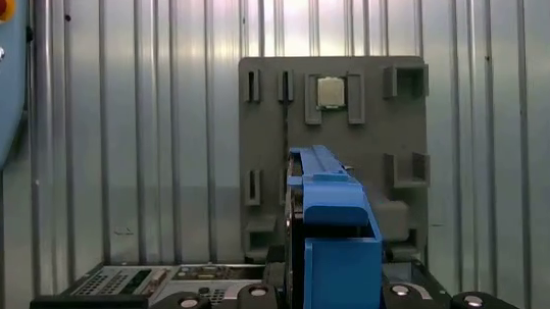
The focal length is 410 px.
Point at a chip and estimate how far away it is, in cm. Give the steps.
Location: (330, 93)
Endpoints: (329, 76), (331, 108)
Size in the image = sqrt((331 - 329)^2 + (108 - 76)^2) = 32 px
True size ≈ 3.4 cm
Distance from the camera = focal length * true size / size in the image = 410 * 3.4 / 32 = 43.6 cm
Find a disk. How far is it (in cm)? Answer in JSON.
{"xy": [335, 257], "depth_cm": 11.0}
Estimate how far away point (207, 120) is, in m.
0.460
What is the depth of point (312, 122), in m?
0.440
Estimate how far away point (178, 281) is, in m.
0.400
